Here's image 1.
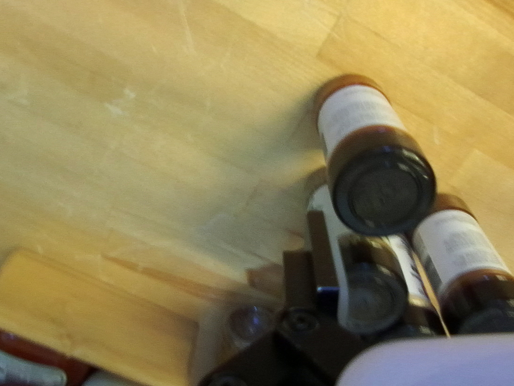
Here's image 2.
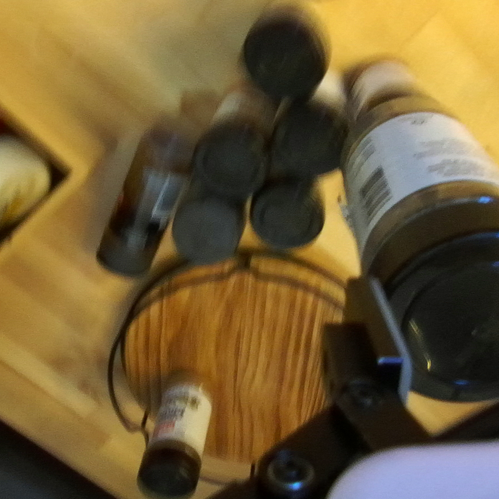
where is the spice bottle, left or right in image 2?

left

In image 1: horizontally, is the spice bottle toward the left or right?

right

